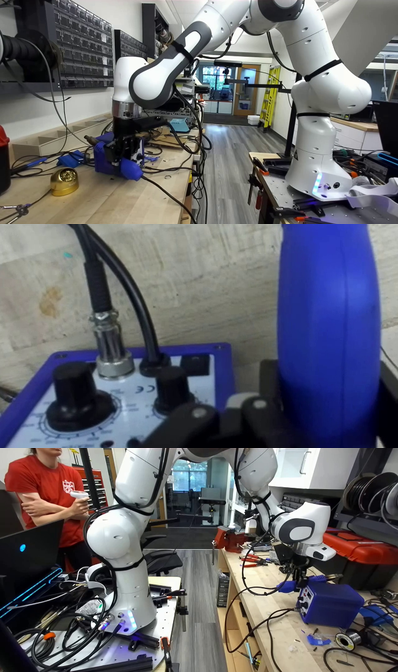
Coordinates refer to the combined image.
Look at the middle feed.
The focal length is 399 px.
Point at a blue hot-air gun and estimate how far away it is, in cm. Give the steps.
Location: (328, 285)
Opposite edges: (277, 310), (380, 310)
Size in pixels = 380 − 277 = 103 px
Real size ≈ 3.4 cm
Distance = focal length × real size ÷ size in pixels = 399 × 3.4 ÷ 103 = 13.2 cm
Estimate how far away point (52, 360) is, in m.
0.22
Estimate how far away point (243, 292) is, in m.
0.22
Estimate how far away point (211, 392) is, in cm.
18.1
